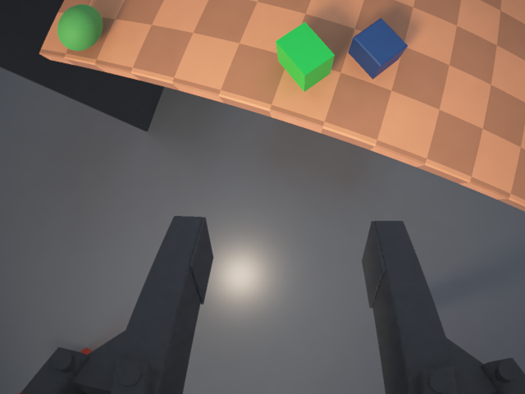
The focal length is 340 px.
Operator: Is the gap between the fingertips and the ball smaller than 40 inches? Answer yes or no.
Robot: Yes.
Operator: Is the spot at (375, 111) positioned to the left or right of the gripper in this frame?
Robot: Right.
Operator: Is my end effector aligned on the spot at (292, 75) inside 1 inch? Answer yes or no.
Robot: No.
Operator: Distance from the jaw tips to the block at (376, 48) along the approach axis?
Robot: 10 inches.
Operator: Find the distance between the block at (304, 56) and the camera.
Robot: 11 inches.
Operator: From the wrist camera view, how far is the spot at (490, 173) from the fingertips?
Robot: 13 inches.
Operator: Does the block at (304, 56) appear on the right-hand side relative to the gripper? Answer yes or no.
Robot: Yes.
